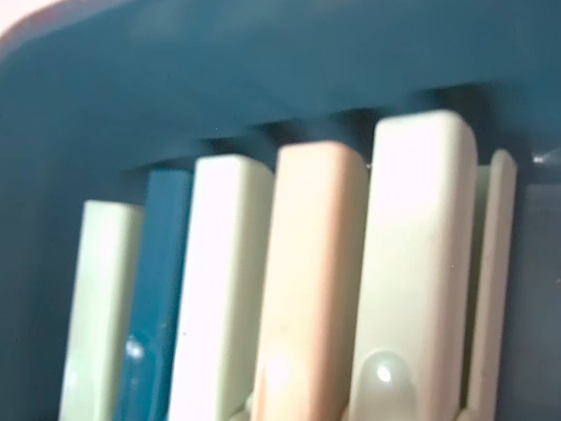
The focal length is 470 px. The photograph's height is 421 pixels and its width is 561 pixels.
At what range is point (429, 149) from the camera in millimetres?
93

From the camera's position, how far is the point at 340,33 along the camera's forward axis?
10.2cm

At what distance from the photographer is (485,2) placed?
8.3 cm

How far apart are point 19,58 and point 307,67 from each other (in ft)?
0.270

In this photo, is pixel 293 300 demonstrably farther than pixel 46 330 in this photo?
No

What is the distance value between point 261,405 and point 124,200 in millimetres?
108

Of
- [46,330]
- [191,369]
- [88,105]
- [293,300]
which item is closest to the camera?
[293,300]

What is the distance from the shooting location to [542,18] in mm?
82

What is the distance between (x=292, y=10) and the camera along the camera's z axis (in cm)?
10.1

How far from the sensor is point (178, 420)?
13.1 cm

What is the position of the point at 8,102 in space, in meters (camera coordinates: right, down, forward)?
(-0.078, -0.028, 0.160)

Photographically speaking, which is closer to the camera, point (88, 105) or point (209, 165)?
point (209, 165)

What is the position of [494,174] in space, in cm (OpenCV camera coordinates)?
(5.1, -0.8, 10.5)

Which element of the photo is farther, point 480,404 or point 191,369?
point 191,369

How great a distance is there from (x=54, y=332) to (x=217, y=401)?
3.69 inches

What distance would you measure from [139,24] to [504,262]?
99 millimetres

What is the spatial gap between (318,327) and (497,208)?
4.9cm

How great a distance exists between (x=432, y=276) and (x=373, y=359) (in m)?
0.020

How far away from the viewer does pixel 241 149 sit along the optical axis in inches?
6.20

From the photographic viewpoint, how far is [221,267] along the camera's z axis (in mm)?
129

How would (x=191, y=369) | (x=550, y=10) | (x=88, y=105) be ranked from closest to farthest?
1. (x=550, y=10)
2. (x=191, y=369)
3. (x=88, y=105)

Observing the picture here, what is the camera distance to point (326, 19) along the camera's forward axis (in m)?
0.100

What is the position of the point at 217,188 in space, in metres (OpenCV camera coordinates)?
(-0.016, -0.005, 0.134)
